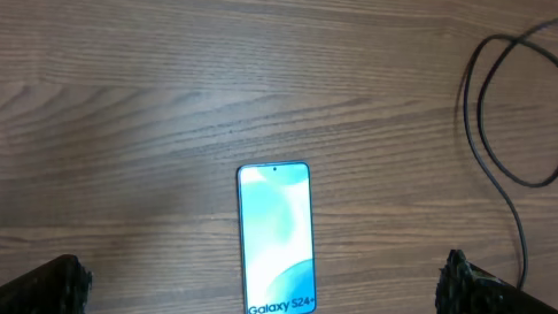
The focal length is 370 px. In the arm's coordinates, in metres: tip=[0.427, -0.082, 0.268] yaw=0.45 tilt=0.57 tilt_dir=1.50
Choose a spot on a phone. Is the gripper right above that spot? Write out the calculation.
Phone: at (274, 200)
Going straight down, the gripper lands at: (177, 188)
Gap right in the image ≈ 0.095 m
Gap up in the image ≈ -0.013 m
Image right, in the arm's axes = (cos(yaw), sin(yaw)) = (cos(0.45), sin(0.45)) = (0.900, 0.435)
Image up, in the arm's axes = (-sin(yaw), cos(yaw)) = (-0.435, 0.900)
Move = gap right × image right + gap up × image up = 0.095 × (0.900, 0.435) + (-0.013) × (-0.435, 0.900) = (0.091, 0.030) m
Target = tip + move = (0.427, -0.082) + (0.091, 0.030) = (0.518, -0.052) m
Length of the move = √(0.091² + 0.030²) = 0.096 m
Lined up (within 0.02 m)? 0.096 ≥ 0.02, so no
